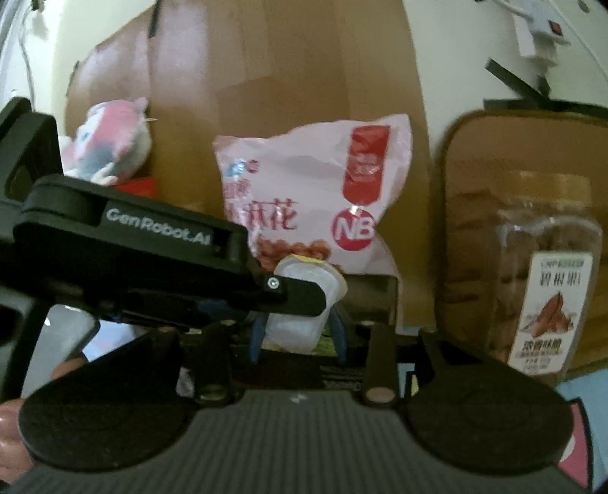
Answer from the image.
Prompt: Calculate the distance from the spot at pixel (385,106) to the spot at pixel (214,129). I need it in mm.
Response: ~228 mm

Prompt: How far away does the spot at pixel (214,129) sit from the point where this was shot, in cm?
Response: ~36.0 cm

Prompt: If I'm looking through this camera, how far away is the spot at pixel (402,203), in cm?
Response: ~29.9 cm

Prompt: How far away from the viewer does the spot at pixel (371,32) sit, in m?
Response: ~0.254 m

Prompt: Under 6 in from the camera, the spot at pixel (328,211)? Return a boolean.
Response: False

